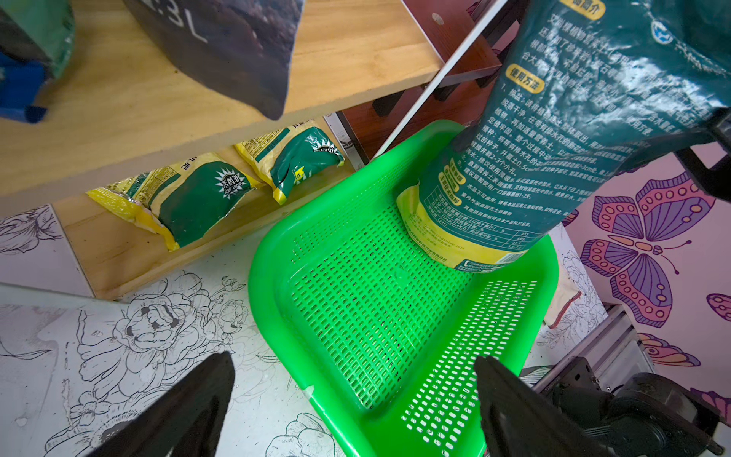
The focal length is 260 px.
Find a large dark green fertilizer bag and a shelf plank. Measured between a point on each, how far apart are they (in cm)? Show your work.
Large dark green fertilizer bag: pixel (613, 84), depth ≈ 17.2 cm
Shelf plank: pixel (133, 118), depth ≈ 10.4 cm
Difference in the image plane ≈ 26.8 cm
Depth difference = 17.2 - 10.4 = 6.8 cm
Total distance = √(difference in the image plane² + depth difference²) = √(26.8² + 6.8²) = 27.6 cm
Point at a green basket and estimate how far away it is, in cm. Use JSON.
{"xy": [377, 324], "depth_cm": 33.0}
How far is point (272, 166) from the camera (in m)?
0.27
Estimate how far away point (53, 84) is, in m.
0.10
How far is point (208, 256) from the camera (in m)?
0.28
